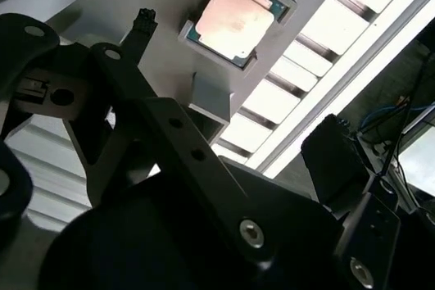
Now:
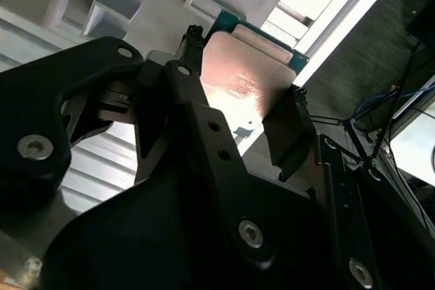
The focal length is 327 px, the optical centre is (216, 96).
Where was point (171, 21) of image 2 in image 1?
[162, 56]
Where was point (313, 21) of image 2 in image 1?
[339, 56]
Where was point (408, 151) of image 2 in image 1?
[417, 165]
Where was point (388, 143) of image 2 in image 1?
[396, 157]
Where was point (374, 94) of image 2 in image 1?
[382, 105]
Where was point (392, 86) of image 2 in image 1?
[401, 97]
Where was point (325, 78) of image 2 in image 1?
hidden
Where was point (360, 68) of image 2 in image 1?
hidden
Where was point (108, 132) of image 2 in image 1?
hidden
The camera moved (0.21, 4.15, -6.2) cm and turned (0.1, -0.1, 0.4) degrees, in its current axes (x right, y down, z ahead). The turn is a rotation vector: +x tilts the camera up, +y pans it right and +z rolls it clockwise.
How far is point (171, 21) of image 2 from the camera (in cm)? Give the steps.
In image 1: (162, 56)
Lens distortion: small
Corrected for the turn = (162, 56) rotated by (-0.1, 0.1, -0.4) degrees = (162, 57)
Shift in y = 57 − 21 = 36 px
Pixels from centre = 57 − 96 = -39 px
Depth = (focal length × move down − pixels from centre × move ahead) ÷ shift = (327 × 4.15 − (-39) × (-6.2)) ÷ 36 = (1357.05 − 241.8) ÷ 36 = 1115.25 ÷ 36 = 31.0 cm
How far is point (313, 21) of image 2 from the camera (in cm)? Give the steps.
In image 1: (339, 56)
Lens distortion: small
Corrected for the turn = (339, 56) rotated by (-0.1, 0.1, -0.4) degrees = (339, 56)
Shift in y = 56 − 21 = 35 px
Pixels from centre = 56 − 96 = -40 px
Depth = (focal length × move down − pixels from centre × move ahead) ÷ shift = (327 × 4.15 − (-40) × (-6.2)) ÷ 35 = (1357.05 − 248) ÷ 35 = 1109.05 ÷ 35 = 31.7 cm
